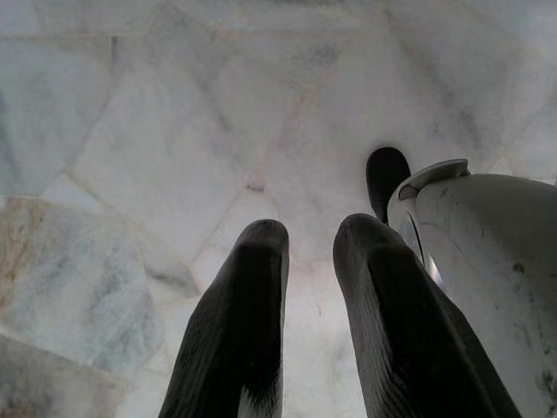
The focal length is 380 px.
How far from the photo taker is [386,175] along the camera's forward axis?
0.60 metres

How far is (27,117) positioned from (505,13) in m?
0.87

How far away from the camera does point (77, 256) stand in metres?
0.76

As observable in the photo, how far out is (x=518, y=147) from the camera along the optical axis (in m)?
0.59

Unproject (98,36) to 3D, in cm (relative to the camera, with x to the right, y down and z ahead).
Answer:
(-32.6, -31.4, 68.0)

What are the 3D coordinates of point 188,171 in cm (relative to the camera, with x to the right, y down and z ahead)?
(-16.3, -6.9, 68.5)

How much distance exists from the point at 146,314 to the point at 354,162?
0.49 m

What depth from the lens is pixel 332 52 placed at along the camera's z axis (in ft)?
2.01

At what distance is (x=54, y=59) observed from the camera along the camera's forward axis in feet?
2.31

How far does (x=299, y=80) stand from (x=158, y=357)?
594 millimetres

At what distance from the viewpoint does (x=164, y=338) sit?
2.429 feet

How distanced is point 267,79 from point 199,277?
380 millimetres

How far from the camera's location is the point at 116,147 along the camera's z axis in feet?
2.31

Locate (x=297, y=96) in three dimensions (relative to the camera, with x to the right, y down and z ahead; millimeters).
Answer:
(32, -189, 631)

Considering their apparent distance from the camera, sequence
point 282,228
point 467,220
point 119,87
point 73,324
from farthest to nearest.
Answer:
point 73,324, point 119,87, point 467,220, point 282,228

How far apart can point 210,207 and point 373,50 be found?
38.8cm

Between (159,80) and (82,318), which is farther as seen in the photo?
(82,318)

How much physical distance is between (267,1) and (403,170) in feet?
1.18

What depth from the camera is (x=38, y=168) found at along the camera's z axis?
74.5cm

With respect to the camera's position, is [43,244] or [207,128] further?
[43,244]

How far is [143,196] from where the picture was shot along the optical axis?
70.9cm

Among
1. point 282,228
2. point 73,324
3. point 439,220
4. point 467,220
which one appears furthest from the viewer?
point 73,324

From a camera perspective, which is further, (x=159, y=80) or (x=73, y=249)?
(x=73, y=249)
